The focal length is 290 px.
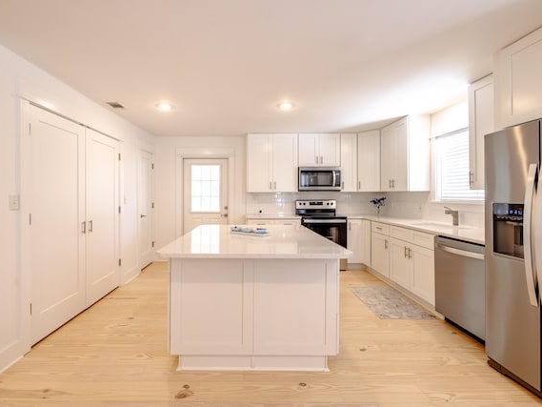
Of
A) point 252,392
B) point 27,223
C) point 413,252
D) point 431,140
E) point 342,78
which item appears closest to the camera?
point 252,392

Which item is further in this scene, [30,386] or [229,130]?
[229,130]

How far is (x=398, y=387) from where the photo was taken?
6.20 ft

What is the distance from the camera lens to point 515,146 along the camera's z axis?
187 cm

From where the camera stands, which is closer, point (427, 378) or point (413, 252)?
point (427, 378)

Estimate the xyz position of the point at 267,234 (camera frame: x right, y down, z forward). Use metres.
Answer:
(-0.04, 0.28, 2.61)

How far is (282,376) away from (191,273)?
0.93 metres

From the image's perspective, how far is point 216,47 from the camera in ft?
6.92

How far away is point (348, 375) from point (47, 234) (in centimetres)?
270

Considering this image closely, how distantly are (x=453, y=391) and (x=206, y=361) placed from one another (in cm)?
163

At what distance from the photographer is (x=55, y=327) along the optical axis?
8.65 ft

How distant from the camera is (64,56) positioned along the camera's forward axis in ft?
7.36

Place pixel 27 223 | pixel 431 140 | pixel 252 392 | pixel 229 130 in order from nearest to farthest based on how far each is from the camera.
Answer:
pixel 252 392
pixel 27 223
pixel 431 140
pixel 229 130

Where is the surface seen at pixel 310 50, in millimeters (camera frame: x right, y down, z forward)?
(292, -1144, 2183)

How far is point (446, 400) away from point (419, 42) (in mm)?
2361

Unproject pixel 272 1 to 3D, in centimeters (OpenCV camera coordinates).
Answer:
(1, -113, 163)

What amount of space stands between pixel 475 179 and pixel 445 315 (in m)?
1.32

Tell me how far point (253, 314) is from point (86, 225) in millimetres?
2239

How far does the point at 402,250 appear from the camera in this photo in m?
3.56

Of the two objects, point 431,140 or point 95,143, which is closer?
point 95,143

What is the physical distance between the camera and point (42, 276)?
8.13ft

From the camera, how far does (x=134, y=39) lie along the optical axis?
6.54ft

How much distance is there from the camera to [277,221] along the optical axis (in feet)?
15.4
